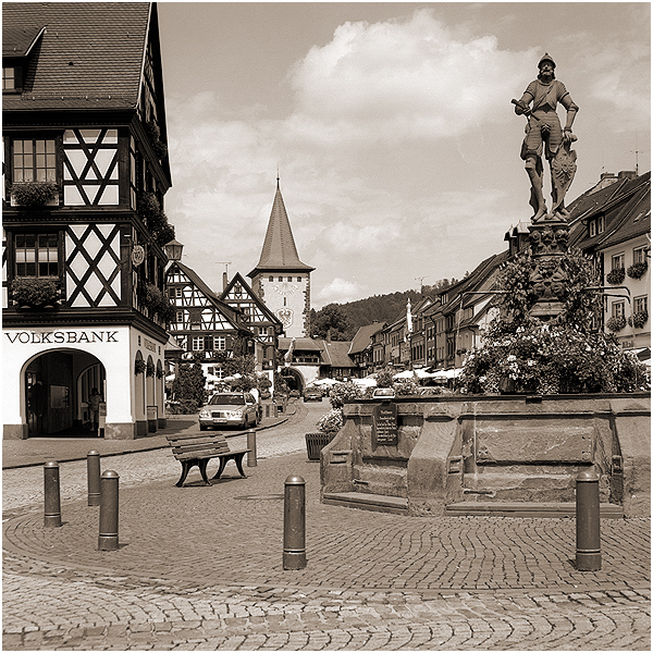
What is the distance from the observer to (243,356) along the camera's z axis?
73688 mm

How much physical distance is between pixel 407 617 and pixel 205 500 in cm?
733

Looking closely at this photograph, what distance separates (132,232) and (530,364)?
1905 cm

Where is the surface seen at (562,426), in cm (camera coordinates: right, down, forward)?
(275, 116, 1079)

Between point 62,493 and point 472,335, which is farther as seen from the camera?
point 472,335

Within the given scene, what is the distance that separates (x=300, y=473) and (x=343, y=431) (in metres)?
4.42

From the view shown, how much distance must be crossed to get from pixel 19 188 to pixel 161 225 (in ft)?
21.9

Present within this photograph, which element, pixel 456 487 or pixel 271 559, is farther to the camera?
pixel 456 487

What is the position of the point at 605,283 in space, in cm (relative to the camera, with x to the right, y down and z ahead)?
(1407, -217, 4662)

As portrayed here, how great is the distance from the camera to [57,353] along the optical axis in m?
33.2

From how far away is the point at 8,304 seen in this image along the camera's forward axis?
28.6 meters

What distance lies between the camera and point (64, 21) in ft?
105

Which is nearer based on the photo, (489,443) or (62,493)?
(489,443)

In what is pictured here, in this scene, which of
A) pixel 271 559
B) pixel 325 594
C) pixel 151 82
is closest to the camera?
pixel 325 594

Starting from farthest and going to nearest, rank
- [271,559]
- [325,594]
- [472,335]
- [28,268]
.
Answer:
1. [472,335]
2. [28,268]
3. [271,559]
4. [325,594]

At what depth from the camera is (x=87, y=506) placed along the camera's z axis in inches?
517

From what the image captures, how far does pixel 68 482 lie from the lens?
17000 mm

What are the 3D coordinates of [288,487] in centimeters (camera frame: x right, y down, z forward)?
(-33, 140, 808)

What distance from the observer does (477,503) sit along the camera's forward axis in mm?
10688

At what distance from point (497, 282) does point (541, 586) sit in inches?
273

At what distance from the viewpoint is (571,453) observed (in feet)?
35.2

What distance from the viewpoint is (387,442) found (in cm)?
1167

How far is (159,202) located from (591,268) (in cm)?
2462
